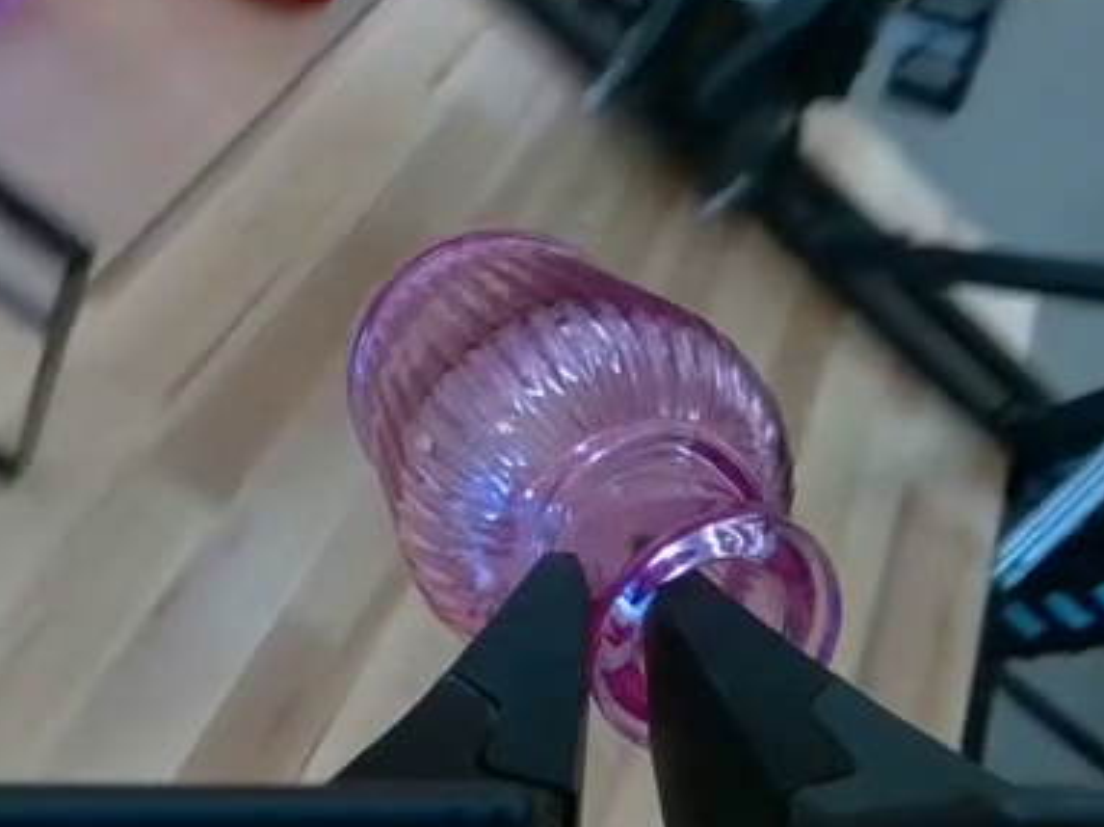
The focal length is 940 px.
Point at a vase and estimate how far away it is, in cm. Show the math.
Location: (567, 417)
Opposite edges: (402, 553), (768, 393)
Size in the image = sqrt((768 - 402)^2 + (553 - 393)^2) = 399 px
Physical size ≈ 5.7 cm
Depth = focal length * physical size / size in the image = 940 * 5.7 / 399 = 13.4 cm
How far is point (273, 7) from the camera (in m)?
0.313
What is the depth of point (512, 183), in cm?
54.3
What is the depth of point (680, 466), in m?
0.116
